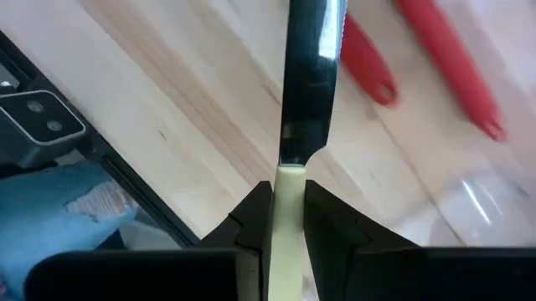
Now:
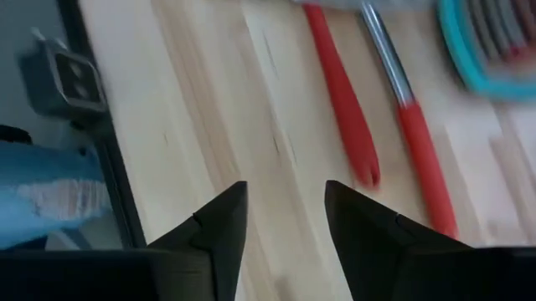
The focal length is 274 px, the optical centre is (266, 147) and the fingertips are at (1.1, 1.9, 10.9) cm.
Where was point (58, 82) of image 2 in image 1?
[25, 132]
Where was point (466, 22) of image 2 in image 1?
out of view
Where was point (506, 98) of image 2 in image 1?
out of view
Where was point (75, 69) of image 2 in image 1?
[35, 107]
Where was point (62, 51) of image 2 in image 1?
[9, 94]
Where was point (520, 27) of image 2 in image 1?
out of view
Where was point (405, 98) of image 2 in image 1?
out of view
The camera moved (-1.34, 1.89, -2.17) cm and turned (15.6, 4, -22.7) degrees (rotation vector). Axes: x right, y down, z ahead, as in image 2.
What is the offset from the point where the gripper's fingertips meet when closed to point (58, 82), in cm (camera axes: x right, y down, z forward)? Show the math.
In image 1: (25, 132)
Lens distortion: small
Corrected for the turn = (25, 132) rotated by (-15.6, -4, 22.7) degrees = (7, 106)
Disparity in x = 7 - 58 = -51 px
Pixels from centre = 7 - 266 = -259 px
Depth = (focal length · move right - pixels from centre · move ahead) / disparity = (274 · (-1.34) - (-259) · (-2.17)) / (-51) = (-367.16 - 562.03) / (-51) = -929.19 / (-51) = 18.2 cm
Right of the camera ≈ -14.0 cm
Down from the camera ≈ -4.4 cm
From the fingertips = (right, down, depth) - fingertips = (-14.0, -4.4, 18.2) - (1.1, 1.9, 10.9) = (-15.1, -6.3, 7.3) cm
Between the fingers? no
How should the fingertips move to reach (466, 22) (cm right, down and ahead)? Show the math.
In image 1: out of view, so can't triangulate
Estimated depth ≈ 20.4 cm
Right of the camera ≈ 15.2 cm
Down from the camera ≈ -9.4 cm
From the fingertips = (right, down, depth) - fingertips = (15.2, -9.4, 20.4) - (1.1, 1.9, 10.9) = (14.1, -11.3, 9.5) cm
Between the fingers? no
